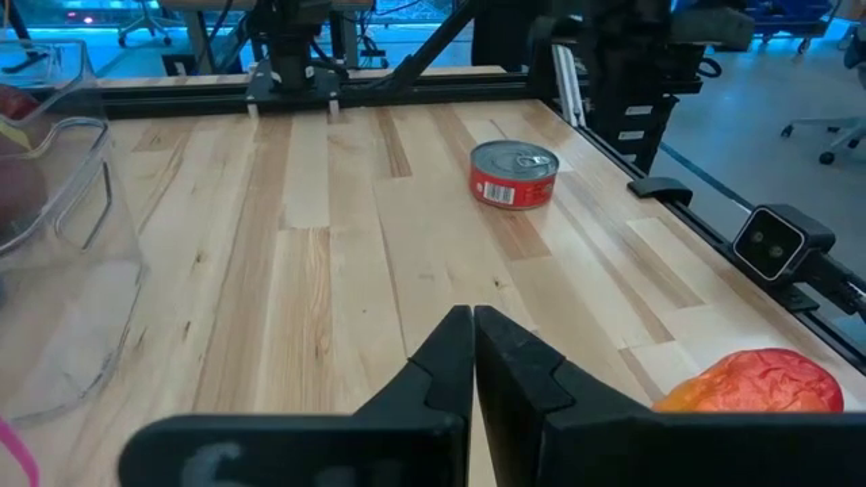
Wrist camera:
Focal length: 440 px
distance from camera to the red can near 516,167? A rough figure will do. Reply in plain English.
=> The z-distance from the camera to the red can near 516,167 is 41 cm.
From this photo, how wide is the red can near 516,167? A rough figure will do. Reply in plain English.
=> The real-world width of the red can near 516,167 is close to 8 cm.
